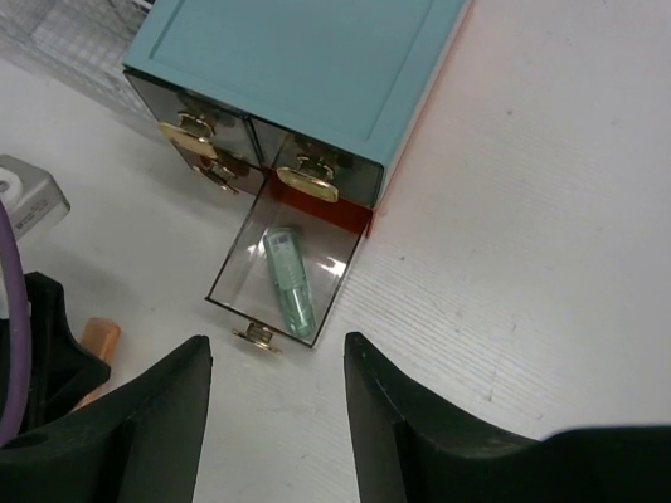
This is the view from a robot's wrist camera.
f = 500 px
the on-screen vertical direction for getting the box at <305, 52> to the green tube at <290, 284> is down
Horizontal side of the box at <305, 52> where the fingertips appear: left
